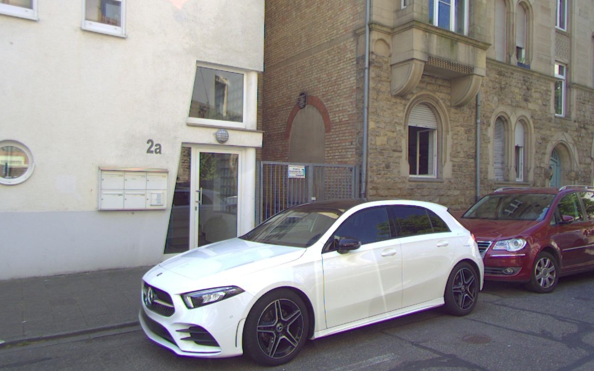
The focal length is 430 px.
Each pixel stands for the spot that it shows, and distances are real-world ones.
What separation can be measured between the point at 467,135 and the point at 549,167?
6.08 m

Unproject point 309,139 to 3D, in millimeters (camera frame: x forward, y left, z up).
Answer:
(12753, -357, 1343)

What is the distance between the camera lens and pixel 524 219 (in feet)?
21.9

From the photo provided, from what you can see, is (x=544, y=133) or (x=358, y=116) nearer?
(x=358, y=116)

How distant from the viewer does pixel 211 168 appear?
33.9ft

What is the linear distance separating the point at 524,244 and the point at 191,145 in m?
5.98

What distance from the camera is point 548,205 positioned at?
6.88 metres

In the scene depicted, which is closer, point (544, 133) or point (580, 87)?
point (544, 133)

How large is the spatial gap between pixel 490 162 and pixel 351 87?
593cm

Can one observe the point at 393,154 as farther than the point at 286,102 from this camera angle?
No

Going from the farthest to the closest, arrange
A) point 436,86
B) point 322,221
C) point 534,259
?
1. point 436,86
2. point 534,259
3. point 322,221

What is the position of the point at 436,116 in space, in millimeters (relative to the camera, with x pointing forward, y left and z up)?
(12427, -4033, 1934)

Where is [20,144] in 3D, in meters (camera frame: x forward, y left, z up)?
(6.68, 4.41, 0.62)

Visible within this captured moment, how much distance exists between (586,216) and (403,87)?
16.5ft

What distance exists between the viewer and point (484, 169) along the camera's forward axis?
13601mm

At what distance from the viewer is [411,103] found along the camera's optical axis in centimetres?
1171

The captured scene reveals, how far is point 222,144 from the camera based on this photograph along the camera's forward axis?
8.65 m

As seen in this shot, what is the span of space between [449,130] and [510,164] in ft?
10.9

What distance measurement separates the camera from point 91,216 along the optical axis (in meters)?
7.15

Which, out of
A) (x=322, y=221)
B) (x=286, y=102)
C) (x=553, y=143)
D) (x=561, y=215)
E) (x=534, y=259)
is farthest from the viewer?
(x=553, y=143)

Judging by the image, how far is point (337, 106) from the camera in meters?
11.7

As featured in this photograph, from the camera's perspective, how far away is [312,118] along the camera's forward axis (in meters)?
12.6

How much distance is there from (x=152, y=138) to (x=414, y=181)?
7147 millimetres
